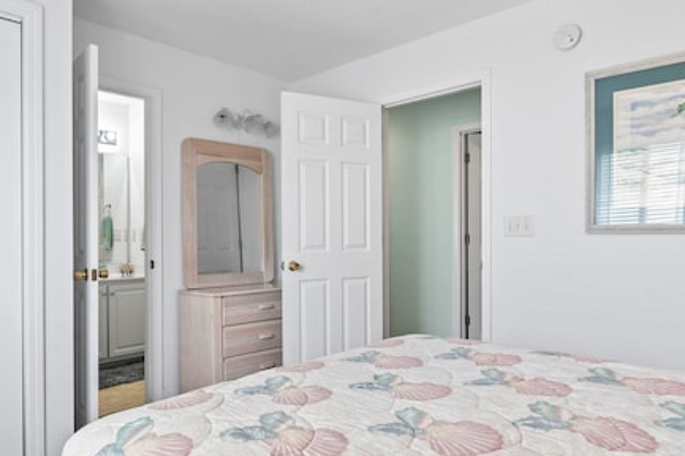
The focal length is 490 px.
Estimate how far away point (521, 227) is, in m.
2.828
